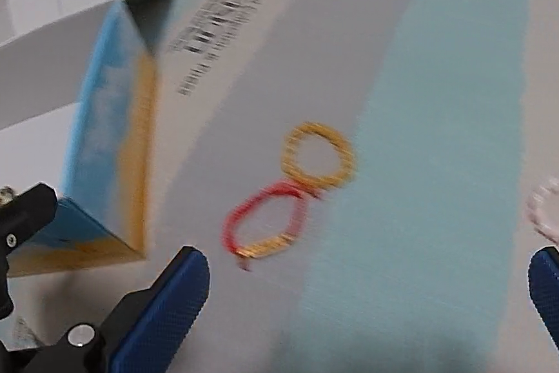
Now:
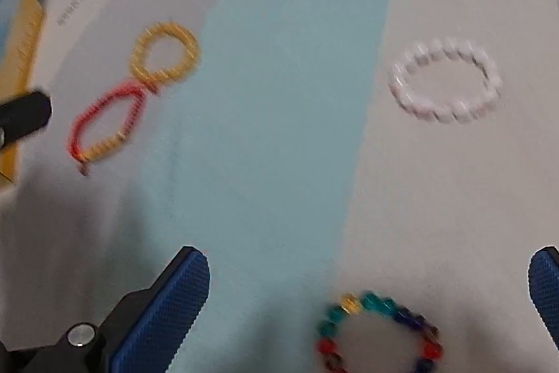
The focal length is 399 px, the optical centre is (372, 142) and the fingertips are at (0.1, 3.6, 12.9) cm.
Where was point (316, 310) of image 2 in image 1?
out of view
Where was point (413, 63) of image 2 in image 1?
[548, 194]
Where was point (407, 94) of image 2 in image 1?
[544, 222]
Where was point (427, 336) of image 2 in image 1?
out of view
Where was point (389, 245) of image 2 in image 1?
[529, 343]
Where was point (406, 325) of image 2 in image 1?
out of view
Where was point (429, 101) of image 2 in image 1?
out of view
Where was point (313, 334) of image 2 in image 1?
out of view
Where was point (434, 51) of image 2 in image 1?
out of view
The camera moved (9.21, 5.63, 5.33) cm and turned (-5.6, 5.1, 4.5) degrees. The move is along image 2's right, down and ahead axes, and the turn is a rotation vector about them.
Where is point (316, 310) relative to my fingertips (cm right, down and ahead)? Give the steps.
Same point in image 1: out of view, so can't triangulate
Estimated depth ≈ 20.1 cm
Right of the camera ≈ -3.0 cm
Down from the camera ≈ 9.1 cm
Offset = (right, down, depth) - fingertips = (-3.0, 9.1, 20.1) - (0.1, 3.6, 12.9) = (-3.1, 5.5, 7.2) cm
Between the fingers? no
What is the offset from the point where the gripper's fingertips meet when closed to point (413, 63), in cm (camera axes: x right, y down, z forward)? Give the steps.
Same point in image 1: (548, 194)
Lens distortion: too large to triangulate
Estimated depth ≈ 26.9 cm
Right of the camera = (x - centre x) × depth / focal length = (413 - 372) × 26.9 / 399 = 2.8 cm
Down from the camera = (y - centre y) × depth / focal length = (63 - 142) × 26.9 / 399 = -5.3 cm
Offset = (right, down, depth) - fingertips = (2.8, -5.3, 26.9) - (0.1, 3.6, 12.9) = (2.7, -8.9, 14.0) cm
Between the fingers? no
